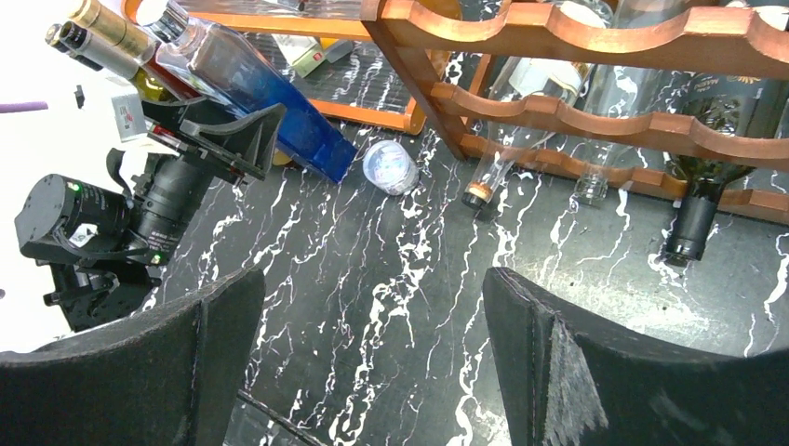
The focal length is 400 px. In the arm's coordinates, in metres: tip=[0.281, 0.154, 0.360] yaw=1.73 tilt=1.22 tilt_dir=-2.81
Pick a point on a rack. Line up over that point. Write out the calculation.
Rack: at (721, 32)
Where the gripper would land: (514, 327)
Gap right in the image ~ 0.151 m
Gap up in the image ~ 0.122 m
Image right, in the arm's axes = (cos(yaw), sin(yaw)) = (cos(1.73), sin(1.73)) = (-0.159, 0.987)
Image up, in the arm's axes = (-sin(yaw), cos(yaw)) = (-0.987, -0.159)
Move = gap right * image right + gap up * image up = 0.151 * (-0.159, 0.987) + 0.122 * (-0.987, -0.159) = (-0.144, 0.130) m
Goal = tip + move = (0.281, 0.154) + (-0.144, 0.130) = (0.137, 0.284) m
Distance to move = sqrt((-0.144)**2 + 0.130**2) = 0.194 m
Lined up before the move (within 0.02 m)? 0.194 >= 0.02, so no
